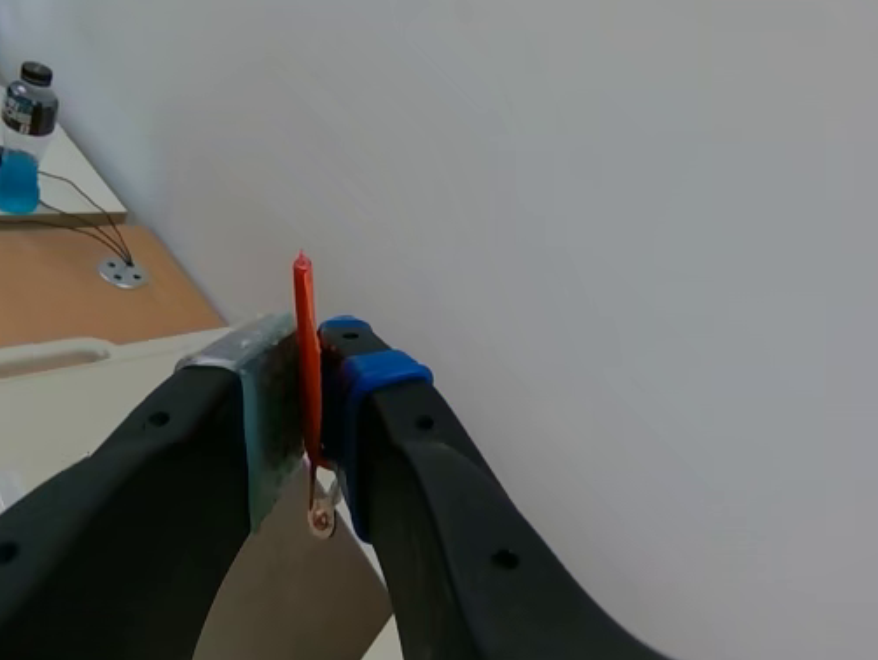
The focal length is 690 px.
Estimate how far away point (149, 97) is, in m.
1.085
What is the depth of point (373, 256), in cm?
83.6
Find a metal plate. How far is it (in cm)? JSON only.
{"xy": [130, 277], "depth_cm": 102.6}
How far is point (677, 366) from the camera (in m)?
0.621
